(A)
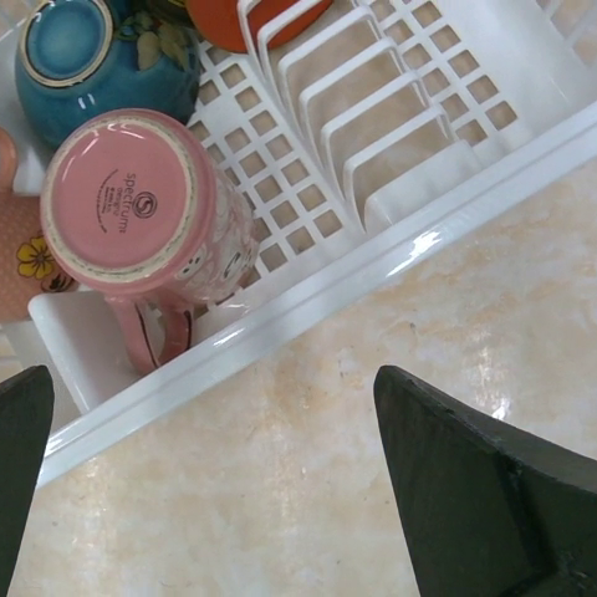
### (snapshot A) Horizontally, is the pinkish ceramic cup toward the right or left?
left

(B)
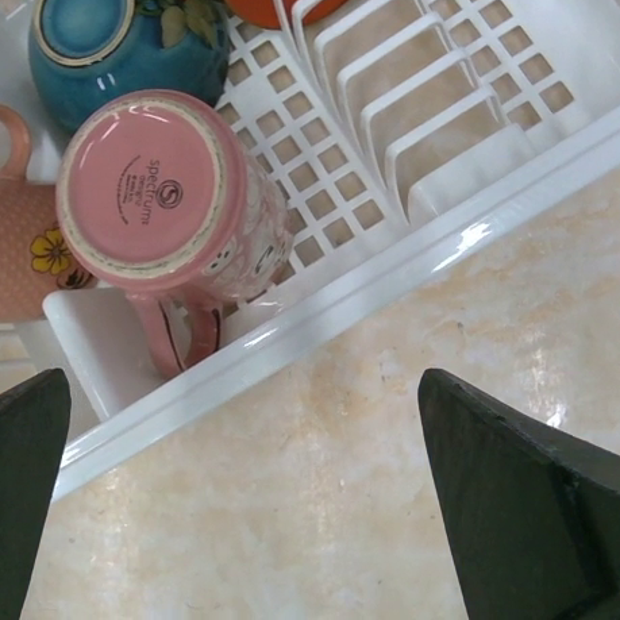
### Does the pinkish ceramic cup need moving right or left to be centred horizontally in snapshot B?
right

